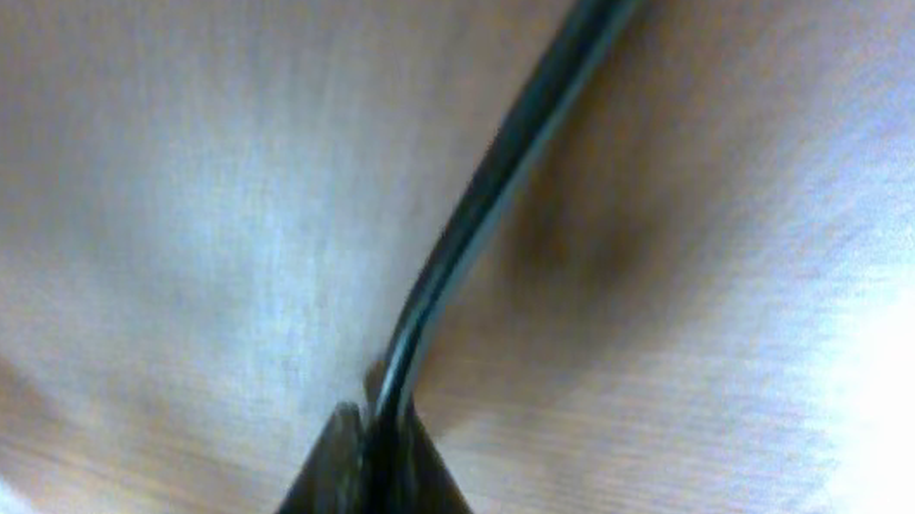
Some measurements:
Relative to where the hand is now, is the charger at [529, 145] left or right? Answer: For the charger at [529, 145], it's right.
